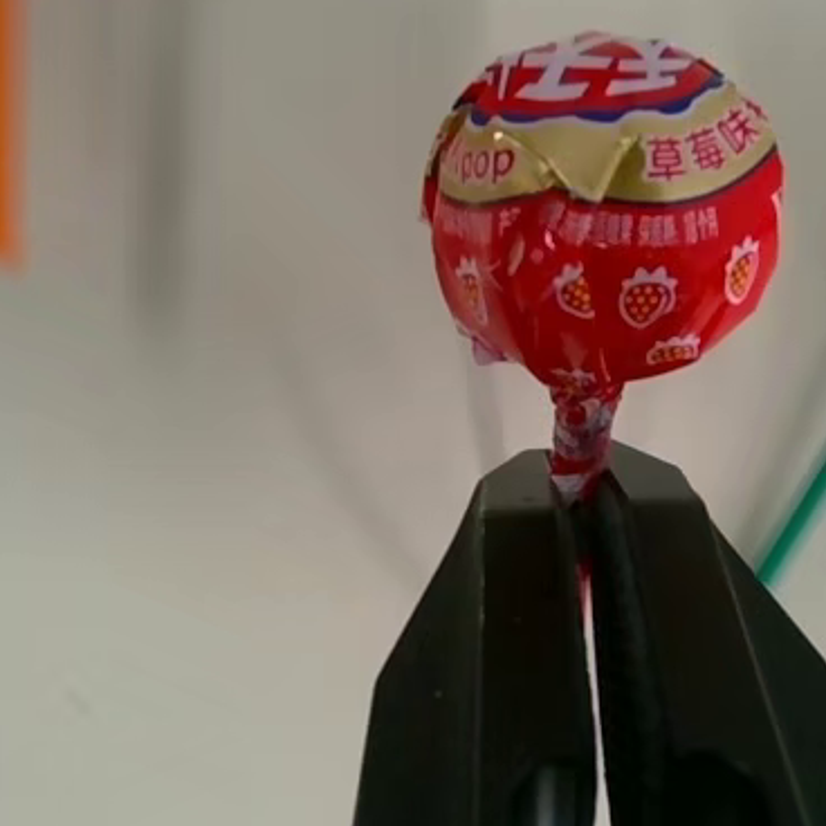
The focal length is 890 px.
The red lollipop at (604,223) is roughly 3.4 centimeters across.
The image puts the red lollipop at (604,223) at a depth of 7.4 centimeters.
